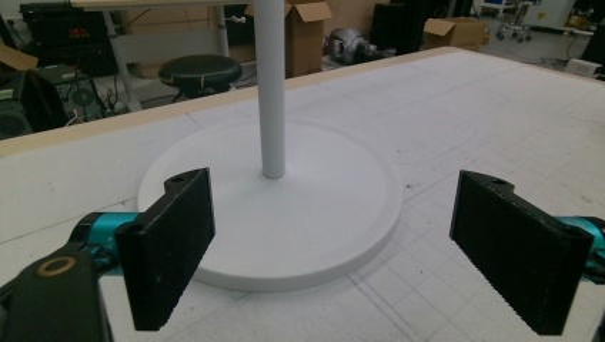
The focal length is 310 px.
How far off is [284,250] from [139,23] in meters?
2.323

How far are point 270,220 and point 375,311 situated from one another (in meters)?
0.089

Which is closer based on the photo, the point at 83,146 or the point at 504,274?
the point at 504,274

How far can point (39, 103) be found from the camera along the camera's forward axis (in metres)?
1.328

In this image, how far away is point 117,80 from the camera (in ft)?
7.566

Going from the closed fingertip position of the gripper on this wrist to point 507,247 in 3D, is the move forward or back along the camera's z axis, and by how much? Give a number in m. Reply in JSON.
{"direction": "back", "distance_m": 0.036}

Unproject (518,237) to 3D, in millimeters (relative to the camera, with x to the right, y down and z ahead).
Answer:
(51, 16, 73)

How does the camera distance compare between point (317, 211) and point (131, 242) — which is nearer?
point (131, 242)

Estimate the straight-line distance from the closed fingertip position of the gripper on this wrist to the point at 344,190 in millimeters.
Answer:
135

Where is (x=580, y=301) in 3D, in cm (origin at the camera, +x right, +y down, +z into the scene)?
(16.3, 7.7, 18.2)

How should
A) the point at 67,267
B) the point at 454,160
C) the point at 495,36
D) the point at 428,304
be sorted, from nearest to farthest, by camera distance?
the point at 67,267 → the point at 428,304 → the point at 454,160 → the point at 495,36

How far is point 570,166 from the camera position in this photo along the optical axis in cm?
30.0

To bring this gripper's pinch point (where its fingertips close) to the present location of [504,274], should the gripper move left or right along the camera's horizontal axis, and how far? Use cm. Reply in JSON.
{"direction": "right", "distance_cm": 4.2}

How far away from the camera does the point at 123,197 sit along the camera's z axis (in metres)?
0.248

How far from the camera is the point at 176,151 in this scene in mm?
287

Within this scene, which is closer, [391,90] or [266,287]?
[266,287]

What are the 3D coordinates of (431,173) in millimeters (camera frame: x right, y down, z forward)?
(119, 2, 286)

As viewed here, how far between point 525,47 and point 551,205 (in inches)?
164.44

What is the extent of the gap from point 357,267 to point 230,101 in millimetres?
294

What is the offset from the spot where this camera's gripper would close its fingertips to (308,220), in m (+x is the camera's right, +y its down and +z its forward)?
(-0.005, 0.027, 0.104)

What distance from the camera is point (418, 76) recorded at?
516mm

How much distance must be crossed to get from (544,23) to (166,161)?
5.098 metres

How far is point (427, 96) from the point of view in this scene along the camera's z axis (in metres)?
0.444

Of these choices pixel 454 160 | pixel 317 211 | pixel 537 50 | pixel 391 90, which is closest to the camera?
pixel 317 211

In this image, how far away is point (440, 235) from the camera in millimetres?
222

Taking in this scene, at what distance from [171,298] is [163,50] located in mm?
2072

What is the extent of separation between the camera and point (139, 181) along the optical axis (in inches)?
10.49
